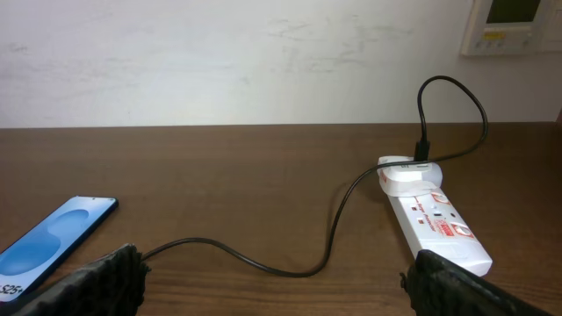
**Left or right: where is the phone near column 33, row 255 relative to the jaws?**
left

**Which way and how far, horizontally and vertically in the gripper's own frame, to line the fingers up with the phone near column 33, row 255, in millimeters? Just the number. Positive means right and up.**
-268, -155

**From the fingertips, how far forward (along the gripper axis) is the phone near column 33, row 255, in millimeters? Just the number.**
162

